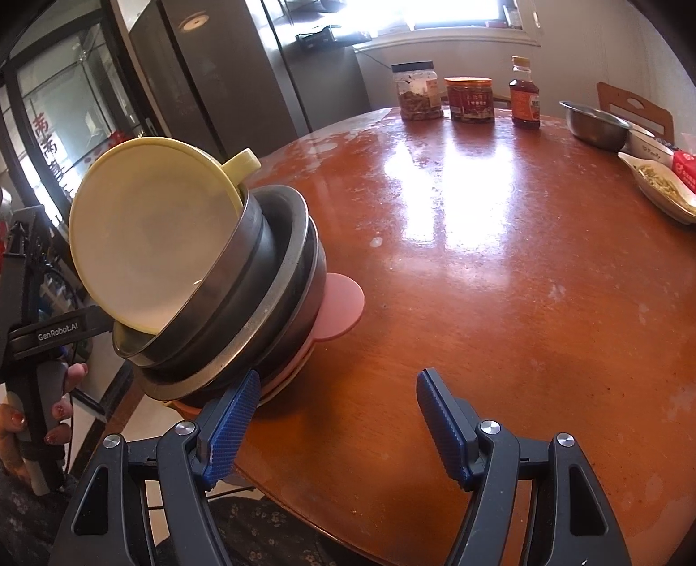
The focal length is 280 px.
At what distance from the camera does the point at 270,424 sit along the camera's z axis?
0.136 m

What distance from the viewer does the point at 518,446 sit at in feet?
0.194

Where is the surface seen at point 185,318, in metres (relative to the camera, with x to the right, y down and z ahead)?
(-0.063, 0.013, 0.094)

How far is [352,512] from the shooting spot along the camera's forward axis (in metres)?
0.094

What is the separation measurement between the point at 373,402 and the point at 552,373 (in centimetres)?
10.1

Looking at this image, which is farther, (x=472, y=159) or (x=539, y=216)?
(x=472, y=159)

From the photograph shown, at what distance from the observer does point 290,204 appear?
0.143 metres

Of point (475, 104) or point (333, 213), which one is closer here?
point (333, 213)

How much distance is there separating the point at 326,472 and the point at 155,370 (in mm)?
99

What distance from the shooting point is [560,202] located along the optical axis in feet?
0.693

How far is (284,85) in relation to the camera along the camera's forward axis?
76.9 cm

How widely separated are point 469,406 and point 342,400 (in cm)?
7.4

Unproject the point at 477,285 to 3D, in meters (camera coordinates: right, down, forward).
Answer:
(0.086, 0.001, 0.170)

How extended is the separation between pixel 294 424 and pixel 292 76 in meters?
1.066

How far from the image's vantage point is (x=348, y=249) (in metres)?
0.231

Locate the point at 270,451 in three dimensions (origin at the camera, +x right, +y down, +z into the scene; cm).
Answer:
(-4.2, 9.0, 12.5)

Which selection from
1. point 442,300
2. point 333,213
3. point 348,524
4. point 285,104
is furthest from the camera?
point 285,104

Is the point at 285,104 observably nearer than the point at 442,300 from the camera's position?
No

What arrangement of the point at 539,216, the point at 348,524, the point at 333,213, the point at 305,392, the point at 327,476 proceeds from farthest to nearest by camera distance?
the point at 333,213 → the point at 539,216 → the point at 305,392 → the point at 327,476 → the point at 348,524

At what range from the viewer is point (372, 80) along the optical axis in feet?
3.779

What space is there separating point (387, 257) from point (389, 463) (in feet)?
0.480

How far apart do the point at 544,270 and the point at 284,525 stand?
1.066 feet

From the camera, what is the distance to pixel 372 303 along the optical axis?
0.183 m
